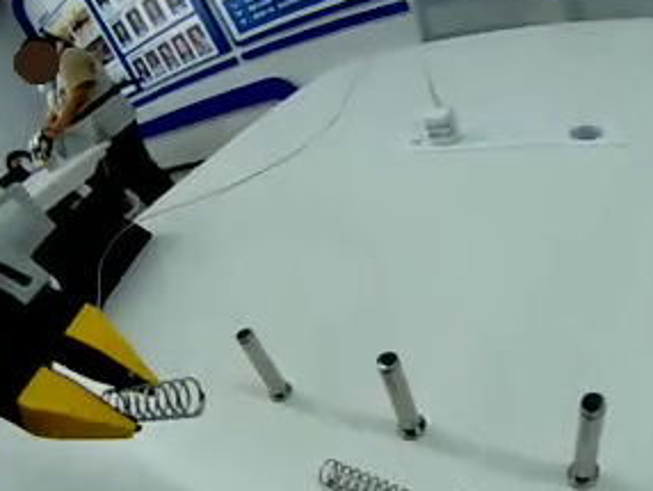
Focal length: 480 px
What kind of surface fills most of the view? It is a smooth, plain white tabletop.
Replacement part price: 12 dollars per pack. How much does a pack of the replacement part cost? 12 dollars
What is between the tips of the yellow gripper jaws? A metal coil spring is at the tips of the yellow jaws.
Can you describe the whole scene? A gripper with yellow jaws is at a white table, with a coil spring at its tips. Three metal pins stand on the table, and another spring lies near the bottom edge. In the background, a person stands at another work surface near a wall with blue and white display boards.
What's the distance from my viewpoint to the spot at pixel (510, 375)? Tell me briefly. The z-distance from the camera to the spot at pixel (510, 375) is 26.2 centimetres.
